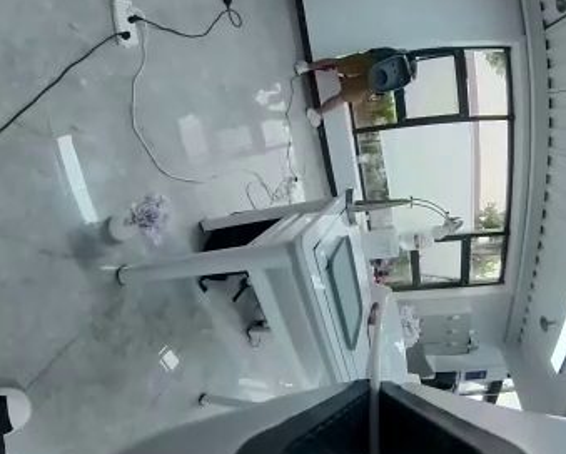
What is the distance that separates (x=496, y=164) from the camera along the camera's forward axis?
2532 mm

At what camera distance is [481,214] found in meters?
2.823

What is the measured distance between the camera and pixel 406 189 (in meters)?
3.192

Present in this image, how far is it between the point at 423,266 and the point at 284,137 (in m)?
2.852

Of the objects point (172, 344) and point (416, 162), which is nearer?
point (172, 344)

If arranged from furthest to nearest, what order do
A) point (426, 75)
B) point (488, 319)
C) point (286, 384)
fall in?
point (488, 319)
point (426, 75)
point (286, 384)

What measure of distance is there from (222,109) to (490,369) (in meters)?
5.541

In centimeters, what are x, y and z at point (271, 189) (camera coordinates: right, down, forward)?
(-9.4, -29.2, 202.8)

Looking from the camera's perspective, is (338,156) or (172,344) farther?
(338,156)

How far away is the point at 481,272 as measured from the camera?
3060 mm

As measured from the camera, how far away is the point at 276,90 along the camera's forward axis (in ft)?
7.240

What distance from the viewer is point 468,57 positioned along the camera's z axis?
2.302 m

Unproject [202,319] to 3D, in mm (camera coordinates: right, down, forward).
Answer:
(-409, 439, 1231)

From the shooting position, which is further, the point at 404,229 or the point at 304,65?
the point at 404,229

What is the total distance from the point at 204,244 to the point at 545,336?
407.3 cm

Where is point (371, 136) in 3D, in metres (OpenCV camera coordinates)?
(1.111, -1.248, 3.156)

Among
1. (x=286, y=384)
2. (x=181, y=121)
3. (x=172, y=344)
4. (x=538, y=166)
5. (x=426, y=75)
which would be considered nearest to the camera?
(x=172, y=344)

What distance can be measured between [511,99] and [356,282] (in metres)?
3.429

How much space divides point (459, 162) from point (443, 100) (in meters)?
0.855

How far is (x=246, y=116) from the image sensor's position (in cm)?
179.0

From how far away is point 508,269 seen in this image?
2733 millimetres

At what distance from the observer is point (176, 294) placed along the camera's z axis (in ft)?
3.724

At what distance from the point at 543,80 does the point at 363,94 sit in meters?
2.167
